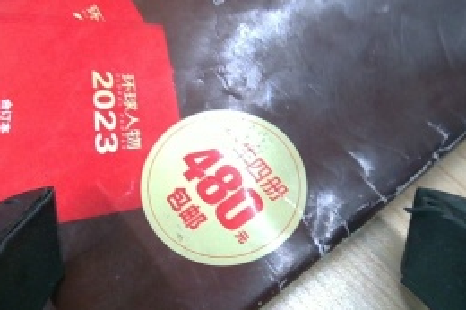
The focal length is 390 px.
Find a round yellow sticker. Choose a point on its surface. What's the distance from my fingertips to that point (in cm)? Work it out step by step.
Where the fingertips would meet: pixel (228, 201), depth ~ 11.2 cm
Round yellow sticker: pixel (223, 178), depth ~ 10.3 cm
Ahead = object depth - fingertip depth = 10.3 - 11.2 = -0.9 cm
Right of the fingertips ~ -0.2 cm
Down from the fingertips ~ -0.7 cm
Straight-line distance = sqrt(ahead**2 + right**2 + down**2) = sqrt((-0.9)**2 + (-0.2)**2 + (-0.7)**2) = 1.2 cm
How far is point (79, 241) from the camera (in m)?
0.097
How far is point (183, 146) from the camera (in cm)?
10.9
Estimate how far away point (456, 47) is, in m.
0.112
